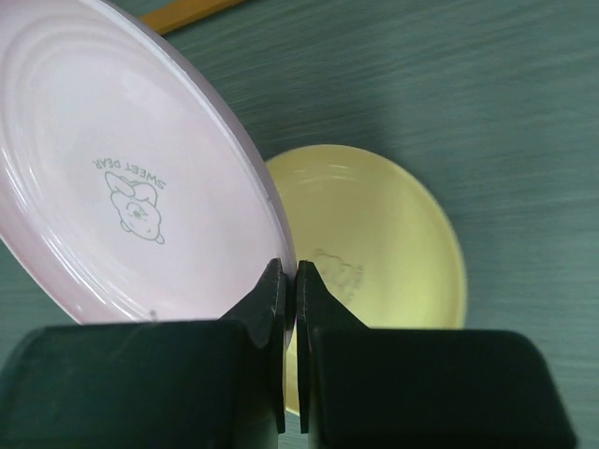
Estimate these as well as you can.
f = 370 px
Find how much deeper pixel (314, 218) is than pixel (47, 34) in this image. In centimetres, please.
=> It's 14.9 centimeters farther away.
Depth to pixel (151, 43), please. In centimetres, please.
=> It's about 10.2 centimeters away.
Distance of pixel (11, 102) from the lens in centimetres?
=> 17.1 centimeters from the camera.
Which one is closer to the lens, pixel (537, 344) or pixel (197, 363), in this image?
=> It's pixel (197, 363).
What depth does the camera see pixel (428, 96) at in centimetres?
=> Around 26.3 centimeters.
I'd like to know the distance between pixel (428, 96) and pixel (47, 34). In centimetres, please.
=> About 22.6 centimeters apart.
